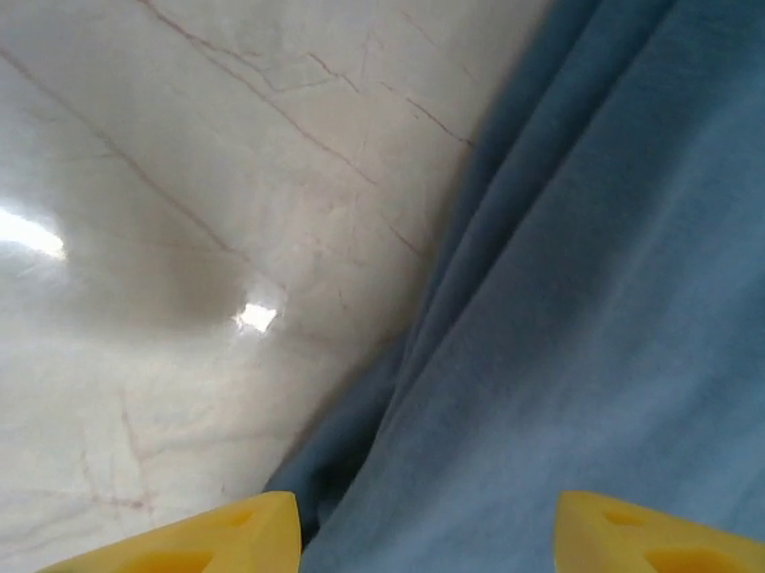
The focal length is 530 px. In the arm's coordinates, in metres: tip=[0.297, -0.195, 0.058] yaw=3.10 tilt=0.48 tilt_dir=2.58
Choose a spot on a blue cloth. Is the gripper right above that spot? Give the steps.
Blue cloth: pixel (669, 156)
Going straight down, the gripper lands at: (372, 413)
Offset right in the picture ~ 0.061 m
Offset up in the picture ~ 0.047 m
Picture right, in the arm's axes = (cos(yaw), sin(yaw)) = (cos(3.10), sin(3.10)) = (-0.999, 0.042)
Picture up, in the arm's axes = (-sin(yaw), cos(yaw)) = (-0.042, -0.999)
Move = offset right * picture right + offset up * picture up = 0.061 * (-0.999, 0.042) + 0.047 * (-0.042, -0.999) = (-0.063, -0.044) m
New position = tip + move = (0.297, -0.195) + (-0.063, -0.044) = (0.234, -0.239) m
Distance to move = sqrt((-0.063)**2 + (-0.044)**2) = 0.077 m
Lined up (within 0.02 m)? 0.077 >= 0.02, so no
